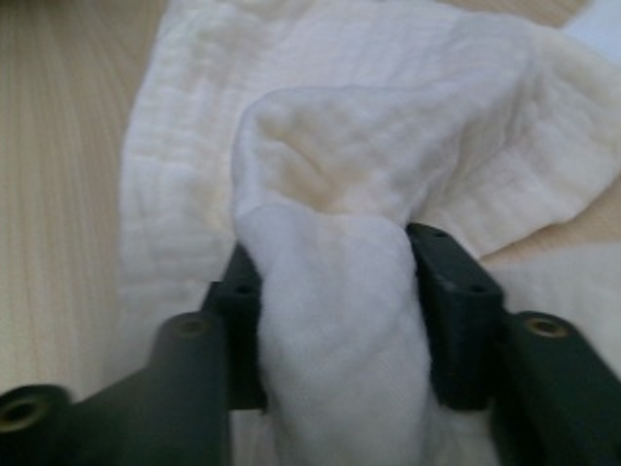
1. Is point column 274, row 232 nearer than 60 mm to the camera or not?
No.
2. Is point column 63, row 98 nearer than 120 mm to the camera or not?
No.
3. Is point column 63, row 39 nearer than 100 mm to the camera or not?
No.
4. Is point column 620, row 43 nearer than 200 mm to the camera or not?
Yes.
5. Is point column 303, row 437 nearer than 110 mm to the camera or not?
Yes.
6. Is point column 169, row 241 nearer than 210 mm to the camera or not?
Yes.
